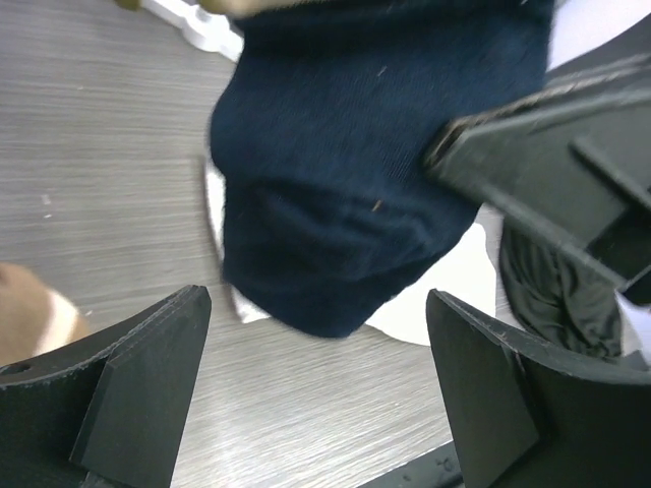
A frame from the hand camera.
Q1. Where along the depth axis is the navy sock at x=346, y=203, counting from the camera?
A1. 9.4cm

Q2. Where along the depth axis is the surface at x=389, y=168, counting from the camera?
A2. 9.4cm

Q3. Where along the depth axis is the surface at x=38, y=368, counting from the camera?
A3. 7.1cm

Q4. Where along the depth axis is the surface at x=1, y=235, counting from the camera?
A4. 34.2cm

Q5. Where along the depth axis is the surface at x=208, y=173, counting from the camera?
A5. 43.2cm

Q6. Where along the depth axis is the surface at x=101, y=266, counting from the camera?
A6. 36.7cm

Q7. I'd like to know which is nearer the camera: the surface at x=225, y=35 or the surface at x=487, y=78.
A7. the surface at x=487, y=78

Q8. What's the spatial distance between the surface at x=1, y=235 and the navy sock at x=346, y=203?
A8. 37.9cm

